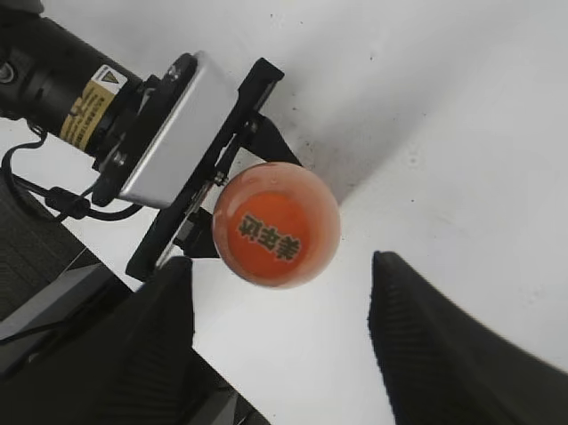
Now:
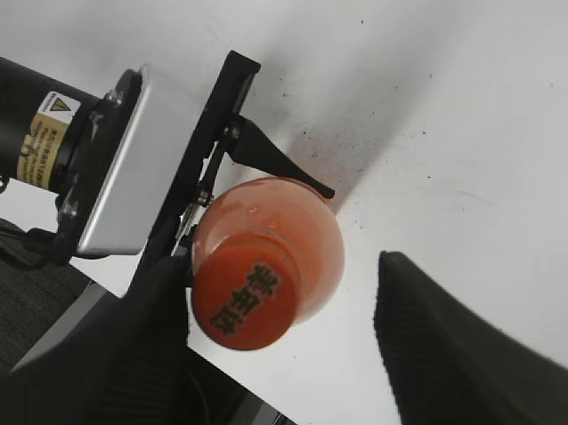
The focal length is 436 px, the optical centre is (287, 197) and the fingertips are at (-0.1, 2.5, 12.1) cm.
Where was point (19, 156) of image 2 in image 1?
[67, 115]
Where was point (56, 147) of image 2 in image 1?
[101, 112]
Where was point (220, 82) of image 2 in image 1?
[247, 82]
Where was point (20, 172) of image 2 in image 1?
[65, 129]
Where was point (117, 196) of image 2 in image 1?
[162, 154]
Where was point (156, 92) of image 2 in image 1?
[208, 74]
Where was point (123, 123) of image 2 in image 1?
[176, 94]
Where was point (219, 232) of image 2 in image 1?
[243, 196]
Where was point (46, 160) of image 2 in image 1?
[90, 122]
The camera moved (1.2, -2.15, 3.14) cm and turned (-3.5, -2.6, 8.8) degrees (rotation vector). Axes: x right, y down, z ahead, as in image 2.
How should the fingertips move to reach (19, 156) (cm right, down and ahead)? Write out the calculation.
Match in image 1: (67, 115)
Lens distortion: small
Without the rotation = (67, 115) rotated by (3.5, 2.6, -8.8) degrees = (77, 122)
Shift in x = 77 - 19 = 58 px
Pixels from centre = 77 - 287 = -210 px
Depth = (focal length * move right - pixels from centre * move ahead) / shift = (436 * 1.2 - (-210) * 3.14) / 58 = (523.2 - (-659.4)) / 58 = 1182.6 / 58 = 20.4 cm
Right of the camera ~ -12.4 cm
Down from the camera ~ -1.9 cm
From the fingertips = (right, down, depth) - fingertips = (-12.4, -1.9, 20.4) - (-0.1, 2.5, 12.1) = (-12.3, -4.4, 8.3) cm
Would closing now pinch that exact spot? no
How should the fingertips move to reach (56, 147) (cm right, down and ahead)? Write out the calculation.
Match in image 1: (101, 112)
Lens distortion: small
Without the rotation = (101, 112) rotated by (3.5, 2.6, -8.8) degrees = (109, 114)
Shift in x = 109 - 56 = 53 px
Pixels from centre = 109 - 287 = -178 px
Depth = (focal length * move right - pixels from centre * move ahead) / shift = (436 * 1.2 - (-178) * 3.14) / 53 = (523.2 - (-558.92)) / 53 = 1082.12 / 53 = 20.4 cm
Right of the camera = (x - centre x) * depth / focal length = (56 - 287) * 20.4 / 436 = -10.8 cm
Down from the camera = (y - centre y) * depth / focal length = (147 - 197) * 20.4 / 436 = -2.3 cm
From the fingertips = (right, down, depth) - fingertips = (-10.8, -2.3, 20.4) - (-0.1, 2.5, 12.1) = (-10.7, -4.8, 8.3) cm
Would closing now pinch that exact spot? no
